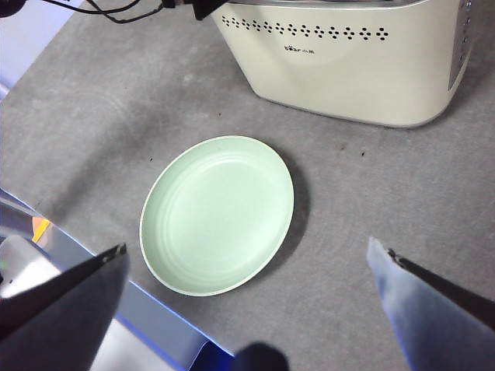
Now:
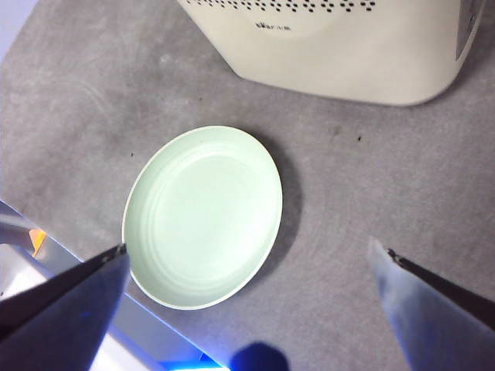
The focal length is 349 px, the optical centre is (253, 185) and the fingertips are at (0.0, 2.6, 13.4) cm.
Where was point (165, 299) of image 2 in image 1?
[178, 286]
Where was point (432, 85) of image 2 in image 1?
[427, 111]
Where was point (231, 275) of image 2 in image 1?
[242, 268]
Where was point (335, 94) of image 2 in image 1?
[343, 114]
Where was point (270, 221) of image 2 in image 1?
[280, 221]
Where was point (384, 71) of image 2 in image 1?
[389, 94]
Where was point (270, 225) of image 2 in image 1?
[280, 225]
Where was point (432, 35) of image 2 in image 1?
[431, 66]
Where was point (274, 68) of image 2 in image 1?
[292, 87]
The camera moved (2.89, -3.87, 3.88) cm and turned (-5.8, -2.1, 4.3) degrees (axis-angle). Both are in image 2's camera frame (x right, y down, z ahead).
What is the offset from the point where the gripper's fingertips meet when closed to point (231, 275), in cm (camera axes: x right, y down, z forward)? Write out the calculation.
Match in image 1: (242, 268)
Lens distortion: small
Corrected for the turn = (242, 268) rotated by (5.8, 2.1, -4.3) degrees = (260, 232)
Shift in y = 232 - 275 = -43 px
Pixels from centre = 232 - 185 = 47 px
Depth = (focal length · move down - pixels from centre · move ahead) / shift = (349 · (-3.87) - 47 · 3.88) / (-43) = (-1350.63 - 182.36) / (-43) = -1532.99 / (-43) = 35.7 cm
Right of the camera = (x - centre x) · depth / focal length = (231 - 253) · 35.7 / 349 = -2.3 cm
Down from the camera = (y - centre y) · depth / focal length = (275 - 185) · 35.7 / 349 = 9.2 cm
Offset = (right, down, depth) - fingertips = (-2.3, 9.2, 35.7) - (0.0, 2.6, 13.4) = (-2.3, 6.6, 22.3) cm
Between the fingers? no
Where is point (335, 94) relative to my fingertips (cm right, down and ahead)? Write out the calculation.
Match in image 1: (343, 114)
Lens distortion: small
Corrected for the turn = (343, 114) rotated by (5.8, 2.1, -4.3) degrees = (352, 68)
Shift in y = 68 - 94 = -26 px
Pixels from centre = 68 - 185 = -117 px
Depth = (focal length · move down - pixels from centre · move ahead) / shift = (349 · (-3.87) - (-117) · 3.88) / (-26) = (-1350.63 - (-453.96)) / (-26) = -896.67 / (-26) = 34.5 cm
Right of the camera = (x - centre x) · depth / focal length = (335 - 253) · 34.5 / 349 = 8.1 cm
Down from the camera = (y - centre y) · depth / focal length = (94 - 185) · 34.5 / 349 = -9.0 cm
Offset = (right, down, depth) - fingertips = (8.1, -9.0, 34.5) - (0.0, 2.6, 13.4) = (8.1, -11.6, 21.1) cm
Between the fingers? no
